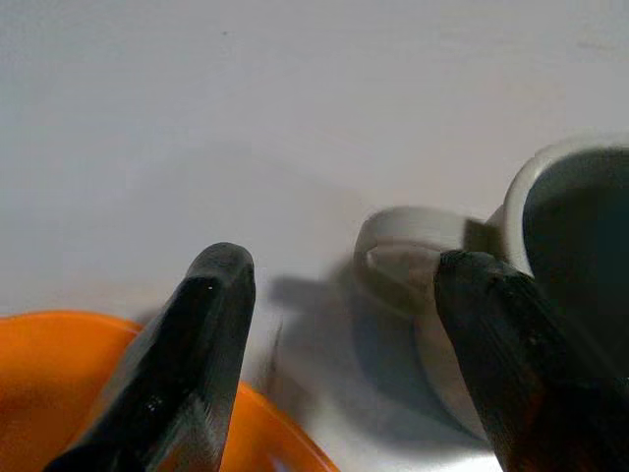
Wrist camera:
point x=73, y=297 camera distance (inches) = 6
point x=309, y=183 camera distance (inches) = 8
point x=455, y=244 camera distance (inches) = 4
